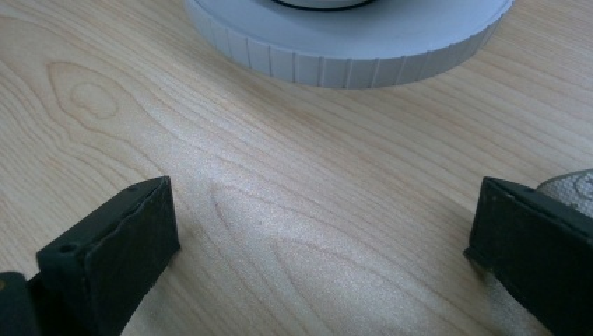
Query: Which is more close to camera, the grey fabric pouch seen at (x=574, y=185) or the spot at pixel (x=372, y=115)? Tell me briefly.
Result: the grey fabric pouch seen at (x=574, y=185)
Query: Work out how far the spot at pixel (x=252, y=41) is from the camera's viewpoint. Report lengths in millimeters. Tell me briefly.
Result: I'd say 116 millimeters.
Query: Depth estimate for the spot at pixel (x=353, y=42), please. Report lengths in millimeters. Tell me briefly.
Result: Roughly 115 millimeters.
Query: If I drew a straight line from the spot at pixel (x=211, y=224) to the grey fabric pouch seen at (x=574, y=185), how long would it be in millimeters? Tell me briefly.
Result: 105 millimeters
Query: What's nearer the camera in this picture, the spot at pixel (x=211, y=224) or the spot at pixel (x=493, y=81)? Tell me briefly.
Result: It looks like the spot at pixel (x=211, y=224) is nearer.
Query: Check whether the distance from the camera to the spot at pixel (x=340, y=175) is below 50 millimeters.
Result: No
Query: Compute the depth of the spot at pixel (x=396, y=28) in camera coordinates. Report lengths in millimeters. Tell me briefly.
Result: The camera is 119 millimeters from the spot at pixel (x=396, y=28).
